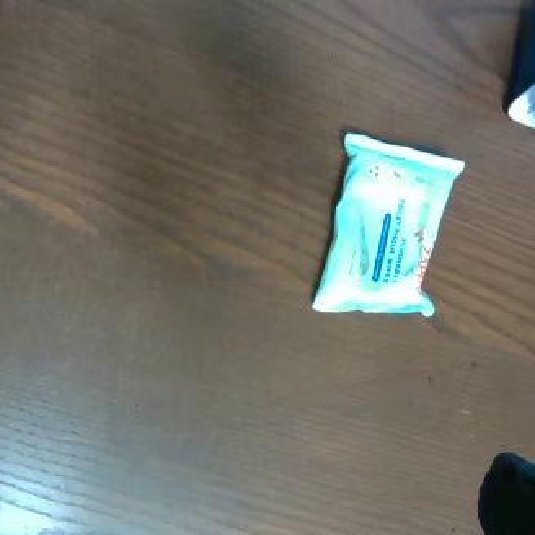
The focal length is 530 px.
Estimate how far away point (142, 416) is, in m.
0.348
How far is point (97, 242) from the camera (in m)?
0.350
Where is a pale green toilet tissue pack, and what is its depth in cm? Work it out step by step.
Location: (402, 178)
Endpoints: (374, 312), (405, 147)
Span in pixels = sqrt((405 - 374)^2 + (312 - 147)^2) = 168 px
Real span: about 12.1 cm
Depth = focal length * real span / span in pixels = 530 * 12.1 / 168 = 38.2 cm
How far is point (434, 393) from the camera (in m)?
0.396
